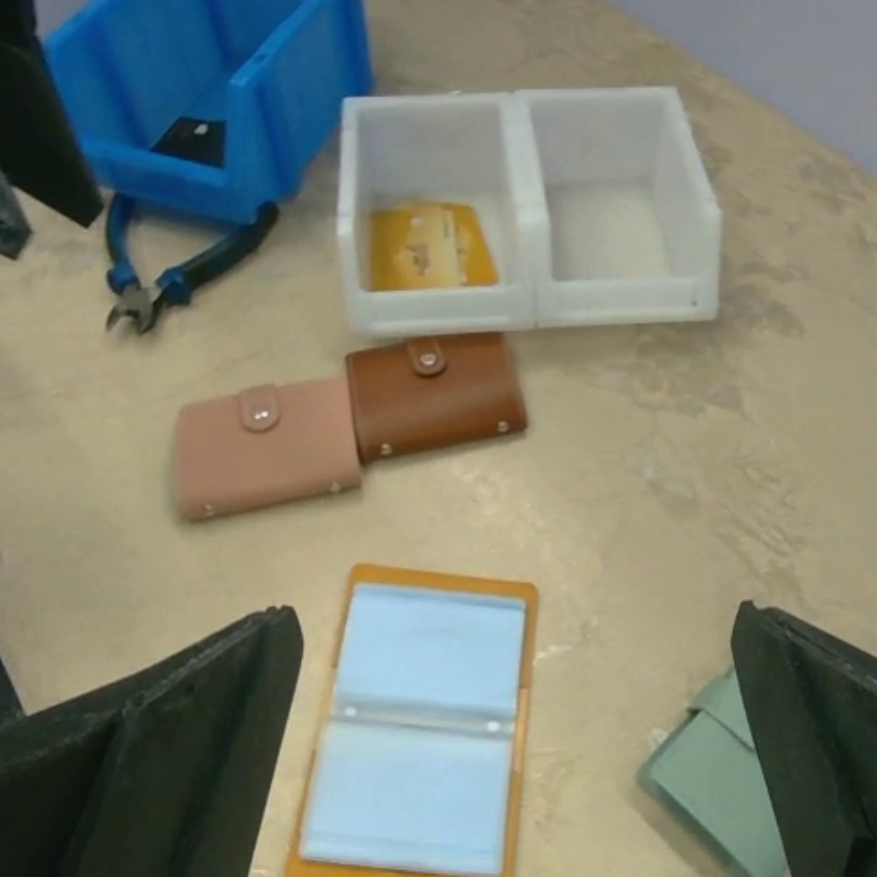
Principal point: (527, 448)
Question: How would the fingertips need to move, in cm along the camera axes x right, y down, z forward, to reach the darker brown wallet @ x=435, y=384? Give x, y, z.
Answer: (-5.6, -7.6, 35.5)

